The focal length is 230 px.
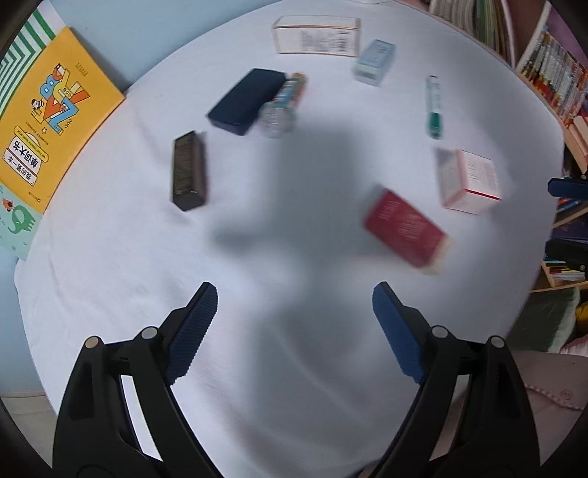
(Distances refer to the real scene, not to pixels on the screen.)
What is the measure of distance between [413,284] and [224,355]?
0.529ft

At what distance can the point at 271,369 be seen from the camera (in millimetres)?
151

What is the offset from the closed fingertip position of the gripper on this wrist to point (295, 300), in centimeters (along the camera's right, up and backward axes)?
(0.1, -1.8, -3.4)

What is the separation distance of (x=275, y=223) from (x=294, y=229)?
0.65 inches

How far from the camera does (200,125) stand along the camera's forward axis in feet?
0.733

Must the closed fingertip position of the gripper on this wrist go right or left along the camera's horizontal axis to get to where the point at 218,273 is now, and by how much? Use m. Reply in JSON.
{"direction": "left", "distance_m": 0.062}

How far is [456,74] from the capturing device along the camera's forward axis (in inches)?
8.25

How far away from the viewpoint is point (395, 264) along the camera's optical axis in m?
0.162

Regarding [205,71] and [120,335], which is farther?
[205,71]

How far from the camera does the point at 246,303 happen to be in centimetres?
16.7

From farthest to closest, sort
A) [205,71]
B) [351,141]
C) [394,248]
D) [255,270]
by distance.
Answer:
[205,71], [351,141], [255,270], [394,248]

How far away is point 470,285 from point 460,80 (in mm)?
285

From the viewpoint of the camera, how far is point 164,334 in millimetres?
69

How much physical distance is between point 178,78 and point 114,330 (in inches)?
14.35

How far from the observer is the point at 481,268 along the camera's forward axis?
0.488ft

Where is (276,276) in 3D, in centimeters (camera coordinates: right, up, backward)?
(-1.3, -3.6, -17.1)

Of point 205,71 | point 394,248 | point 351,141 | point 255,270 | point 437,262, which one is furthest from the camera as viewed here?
point 205,71

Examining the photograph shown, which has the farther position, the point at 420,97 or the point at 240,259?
the point at 420,97

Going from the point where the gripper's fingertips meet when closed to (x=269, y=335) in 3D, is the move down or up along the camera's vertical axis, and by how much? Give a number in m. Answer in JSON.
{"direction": "down", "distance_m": 0.046}

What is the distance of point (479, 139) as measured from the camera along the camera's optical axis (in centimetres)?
18.0

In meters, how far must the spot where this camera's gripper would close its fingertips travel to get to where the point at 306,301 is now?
0.039

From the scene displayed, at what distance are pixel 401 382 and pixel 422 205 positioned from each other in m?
0.149

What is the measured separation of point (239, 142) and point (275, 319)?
0.166 meters

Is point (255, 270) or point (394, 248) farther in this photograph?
point (255, 270)

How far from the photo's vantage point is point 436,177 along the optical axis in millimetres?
175

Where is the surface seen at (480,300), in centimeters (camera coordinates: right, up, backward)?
(16.4, -6.2, -14.2)

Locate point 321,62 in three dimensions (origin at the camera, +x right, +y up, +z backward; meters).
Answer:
(0.035, 0.215, -0.231)
